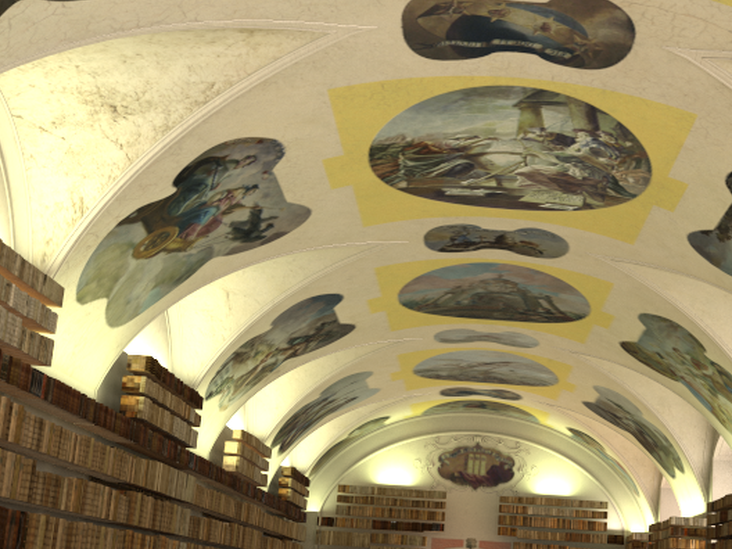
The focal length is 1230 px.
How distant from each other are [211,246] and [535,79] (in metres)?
5.71

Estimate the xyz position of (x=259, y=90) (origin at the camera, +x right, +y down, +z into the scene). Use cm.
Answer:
(-115, -201, 1377)

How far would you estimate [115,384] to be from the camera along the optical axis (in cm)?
1895

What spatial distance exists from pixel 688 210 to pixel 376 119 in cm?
460

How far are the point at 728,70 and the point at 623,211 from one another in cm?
525

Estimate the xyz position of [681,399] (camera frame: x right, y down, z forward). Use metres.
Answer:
(7.39, 2.94, 28.20)

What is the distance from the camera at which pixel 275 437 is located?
30.6m

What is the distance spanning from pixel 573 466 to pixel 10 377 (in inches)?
1105

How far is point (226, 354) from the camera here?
22.4 metres

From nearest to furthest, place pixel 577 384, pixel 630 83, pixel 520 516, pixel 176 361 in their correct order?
pixel 630 83 < pixel 176 361 < pixel 577 384 < pixel 520 516

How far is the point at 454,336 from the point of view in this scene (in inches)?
1103

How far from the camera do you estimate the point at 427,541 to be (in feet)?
126

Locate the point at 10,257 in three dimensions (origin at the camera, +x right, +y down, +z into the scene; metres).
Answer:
(-3.53, -0.16, 12.78)

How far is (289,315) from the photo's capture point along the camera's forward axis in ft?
74.5

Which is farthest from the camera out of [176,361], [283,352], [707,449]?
[707,449]

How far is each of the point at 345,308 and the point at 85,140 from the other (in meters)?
10.4

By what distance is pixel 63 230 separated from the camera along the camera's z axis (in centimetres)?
1456

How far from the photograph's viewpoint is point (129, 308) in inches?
680

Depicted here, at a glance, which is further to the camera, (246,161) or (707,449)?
(707,449)

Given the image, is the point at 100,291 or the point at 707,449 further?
the point at 707,449

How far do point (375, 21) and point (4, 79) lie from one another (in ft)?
12.8

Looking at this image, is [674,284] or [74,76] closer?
[74,76]

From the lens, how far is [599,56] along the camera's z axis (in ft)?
43.1
